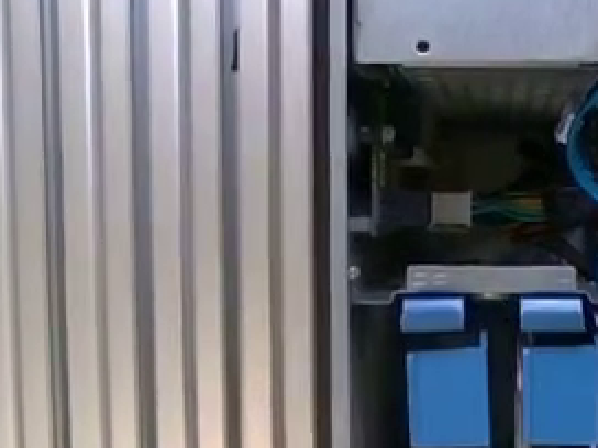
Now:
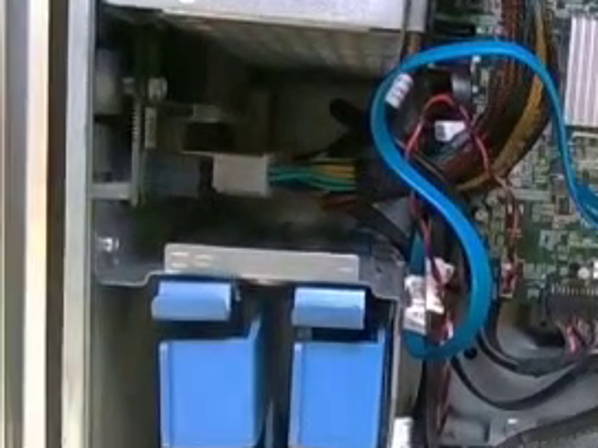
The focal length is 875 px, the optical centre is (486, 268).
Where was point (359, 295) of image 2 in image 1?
[577, 302]
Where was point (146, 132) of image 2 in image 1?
[380, 173]
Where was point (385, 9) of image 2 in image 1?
[592, 45]
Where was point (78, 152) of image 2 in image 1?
[340, 187]
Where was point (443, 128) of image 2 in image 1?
out of view
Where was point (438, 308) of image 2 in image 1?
out of view
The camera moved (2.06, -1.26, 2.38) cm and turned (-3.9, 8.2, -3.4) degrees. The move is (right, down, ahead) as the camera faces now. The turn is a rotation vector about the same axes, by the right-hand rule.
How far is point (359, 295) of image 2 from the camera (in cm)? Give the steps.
Match in image 1: (577, 302)
Lens distortion: small
With the camera's turn undone = (577, 302) rotated by (3.9, -8.2, 3.4) degrees = (451, 244)
Shift in x = 451 − 359 = 92 px
Pixels from centre = 451 − 486 = -35 px
Depth = (focal length × move right − pixels from centre × move ahead) / shift = (875 × 2.06 − (-35) × 2.38) / 92 = (1802.5 − (-83.3)) / 92 = 1885.8 / 92 = 20.5 cm
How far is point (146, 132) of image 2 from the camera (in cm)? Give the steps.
Match in image 1: (380, 173)
Lens distortion: small
With the camera's turn undone = (380, 173) rotated by (3.9, -8.2, 3.4) degrees = (256, 98)
Shift in x = 256 − 146 = 110 px
Pixels from centre = 256 − 486 = -230 px
Depth = (focal length × move right − pixels from centre × move ahead) / shift = (875 × 2.06 − (-230) × 2.38) / 110 = (1802.5 − (-547.4)) / 110 = 2349.9 / 110 = 21.4 cm
